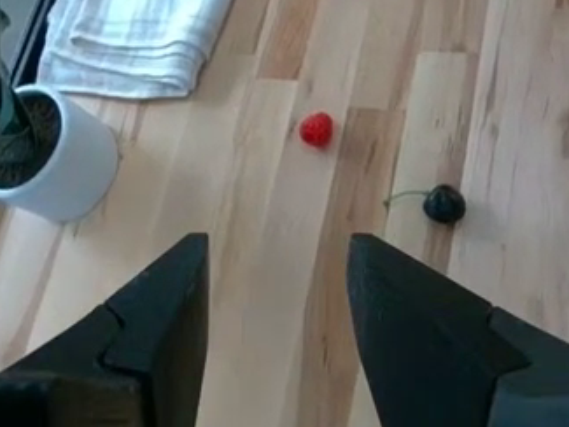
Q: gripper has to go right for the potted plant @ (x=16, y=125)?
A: no
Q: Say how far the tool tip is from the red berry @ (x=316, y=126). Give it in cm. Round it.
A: ~32 centimeters
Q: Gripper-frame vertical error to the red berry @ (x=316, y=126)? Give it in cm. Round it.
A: down 6 centimeters
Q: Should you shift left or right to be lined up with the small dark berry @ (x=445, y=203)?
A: right
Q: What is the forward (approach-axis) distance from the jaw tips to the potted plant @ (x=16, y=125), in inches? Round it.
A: ~12 inches
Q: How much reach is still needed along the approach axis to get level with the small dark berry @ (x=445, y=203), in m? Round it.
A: ~0.24 meters
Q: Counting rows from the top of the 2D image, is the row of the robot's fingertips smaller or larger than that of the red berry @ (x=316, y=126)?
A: larger
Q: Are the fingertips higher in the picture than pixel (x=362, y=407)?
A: yes
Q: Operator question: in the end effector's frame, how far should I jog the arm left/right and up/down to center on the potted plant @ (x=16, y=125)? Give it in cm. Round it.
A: left 17 centimeters, then down 6 centimeters
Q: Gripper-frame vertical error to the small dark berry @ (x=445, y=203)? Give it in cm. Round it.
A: down 9 centimeters
